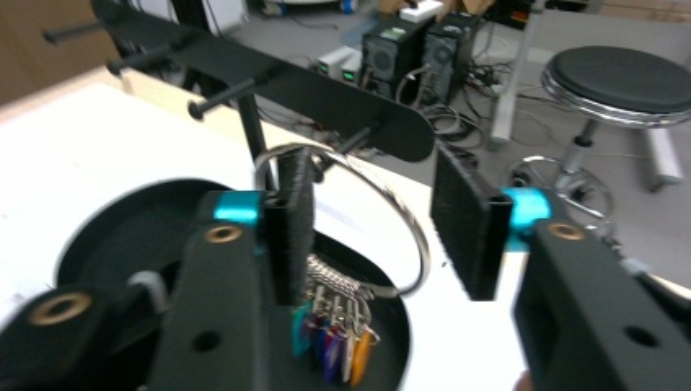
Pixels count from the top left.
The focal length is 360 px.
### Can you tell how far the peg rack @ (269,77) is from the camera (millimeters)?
170 millimeters

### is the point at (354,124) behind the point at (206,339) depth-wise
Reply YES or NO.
YES

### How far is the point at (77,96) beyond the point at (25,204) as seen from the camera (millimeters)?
158 millimeters

